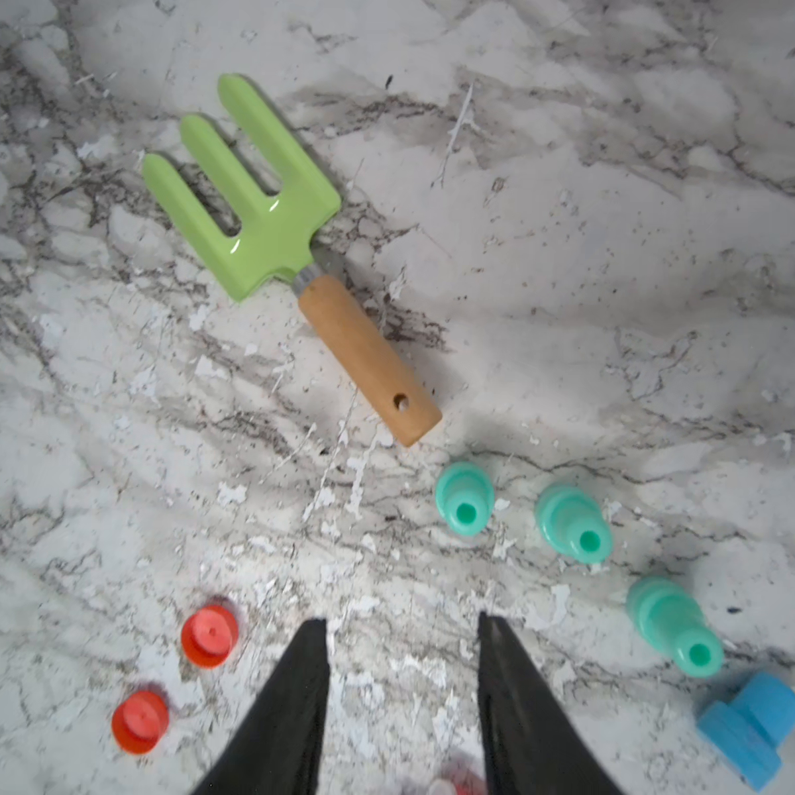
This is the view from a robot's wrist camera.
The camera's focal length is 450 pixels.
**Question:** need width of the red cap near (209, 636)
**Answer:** 3.1 cm

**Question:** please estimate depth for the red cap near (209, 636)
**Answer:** 22.3 cm

